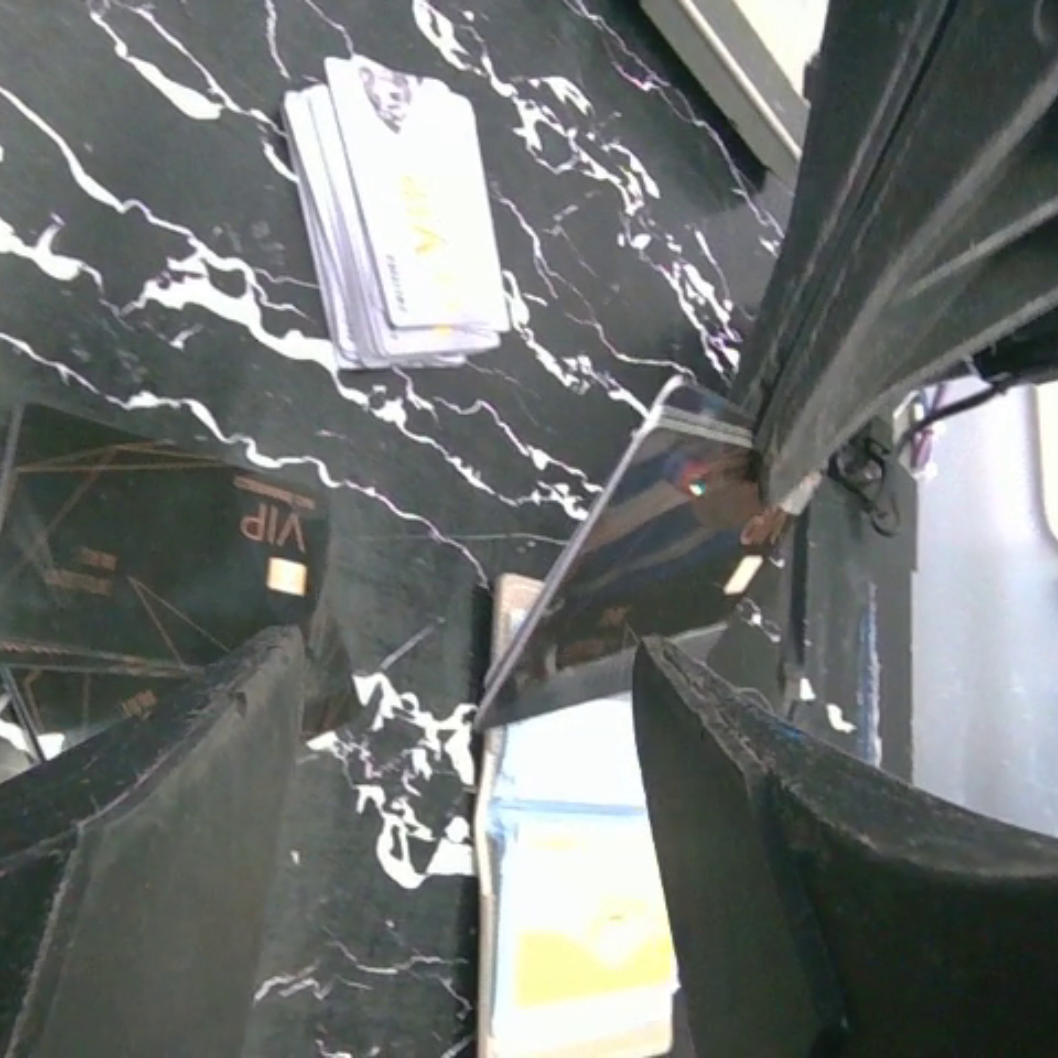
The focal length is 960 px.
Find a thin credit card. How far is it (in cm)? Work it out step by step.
Location: (153, 560)
Opposite edges: (127, 670), (179, 449)
Apparent size = √((179 − 127)² + (670 − 449)²) = 227 px
Physical size ≈ 5.6 cm
Distance = focal length × physical size ÷ apparent size = 960 × 5.6 ÷ 227 = 23.7 cm
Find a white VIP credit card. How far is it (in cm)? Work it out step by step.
Location: (406, 120)
Opposite edges: (391, 72), (433, 324)
Apparent size = √((433 − 391)² + (324 − 72)²) = 255 px
Physical size ≈ 8.5 cm
Distance = focal length × physical size ÷ apparent size = 960 × 8.5 ÷ 255 = 32.0 cm
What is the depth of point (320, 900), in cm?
25.8
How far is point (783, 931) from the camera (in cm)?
7.4
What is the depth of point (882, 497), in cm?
54.4
